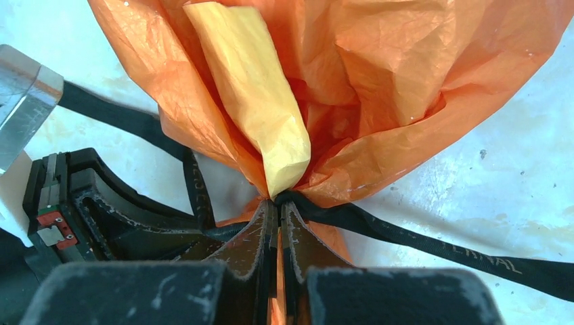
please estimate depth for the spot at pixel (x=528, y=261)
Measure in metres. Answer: 0.188 m
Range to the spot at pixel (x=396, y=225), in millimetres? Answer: 202 mm
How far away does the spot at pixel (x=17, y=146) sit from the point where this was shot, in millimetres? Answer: 114 mm
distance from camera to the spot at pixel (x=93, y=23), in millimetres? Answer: 255 mm
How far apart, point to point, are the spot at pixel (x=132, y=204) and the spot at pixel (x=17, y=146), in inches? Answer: 2.6 in
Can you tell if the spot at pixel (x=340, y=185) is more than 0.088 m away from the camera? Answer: yes
